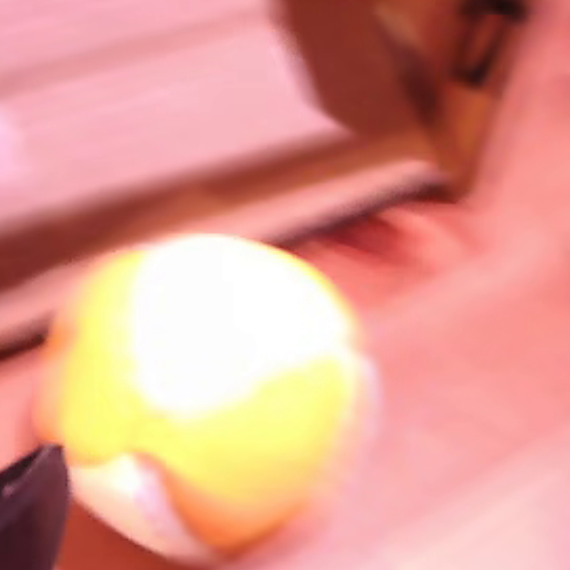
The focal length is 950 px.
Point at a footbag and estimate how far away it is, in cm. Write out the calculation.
Location: (202, 390)
Edge pixels: (135, 249), (274, 534)
Size in the image = sqrt((274 - 135)^2 + (534 - 249)^2) = 317 px
Actual size ≈ 5.6 cm
Distance = focal length * actual size / size in the image = 950 * 5.6 / 317 = 16.8 cm
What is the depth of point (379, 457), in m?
0.198
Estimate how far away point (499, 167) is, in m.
0.264
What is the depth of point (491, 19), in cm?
21.8
